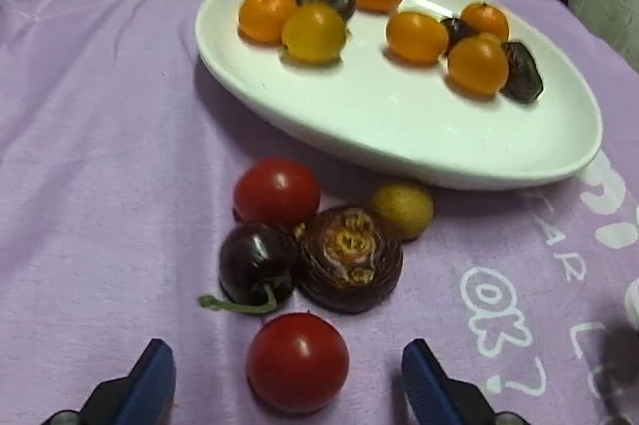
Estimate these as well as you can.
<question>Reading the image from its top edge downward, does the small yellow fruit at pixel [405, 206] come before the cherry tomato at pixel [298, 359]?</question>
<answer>Yes</answer>
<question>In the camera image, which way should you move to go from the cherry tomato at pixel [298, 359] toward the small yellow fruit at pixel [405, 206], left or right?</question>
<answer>Right</answer>
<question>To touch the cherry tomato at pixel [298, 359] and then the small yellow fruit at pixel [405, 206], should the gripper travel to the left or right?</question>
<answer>Right</answer>
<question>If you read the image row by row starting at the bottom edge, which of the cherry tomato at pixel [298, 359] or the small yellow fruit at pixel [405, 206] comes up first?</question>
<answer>The cherry tomato</answer>
